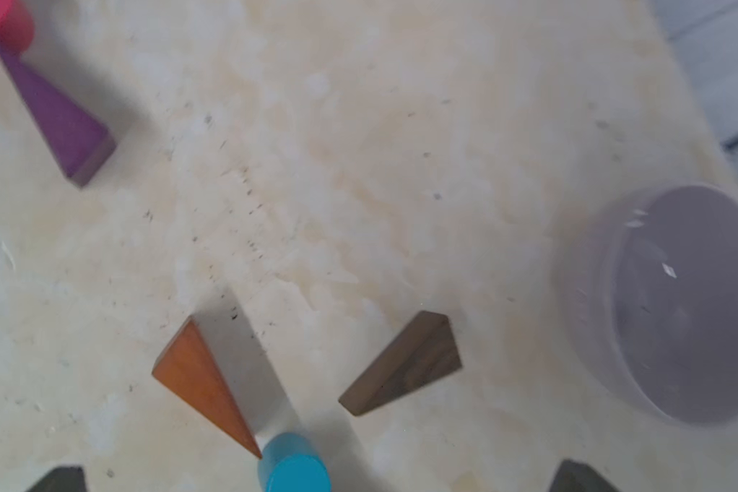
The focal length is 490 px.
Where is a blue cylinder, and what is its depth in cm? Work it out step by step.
Position in the image: (292, 471)
Endpoints: (261, 490), (325, 468)
Size in pixels = √((325 − 261)² + (490 − 468)²) = 68 px
Real size ≈ 2.8 cm
Depth = focal length × real size / size in pixels = 490 × 2.8 / 68 = 20.2 cm
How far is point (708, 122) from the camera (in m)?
0.354
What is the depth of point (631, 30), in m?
0.321
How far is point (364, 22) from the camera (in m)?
0.275
